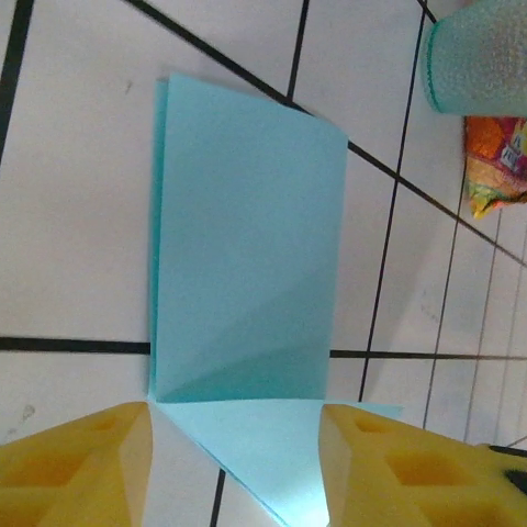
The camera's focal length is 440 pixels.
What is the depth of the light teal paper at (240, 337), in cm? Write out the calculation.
Real size: about 14.5 cm
Endpoints: (233, 475), (253, 96)
Size in the image = sqrt((253 - 233)^2 + (475 - 96)^2) = 380 px
Depth = focal length * real size / size in the image = 440 * 14.5 / 380 = 16.8 cm
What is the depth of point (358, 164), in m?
0.214
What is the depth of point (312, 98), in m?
0.184
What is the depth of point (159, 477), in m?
0.147
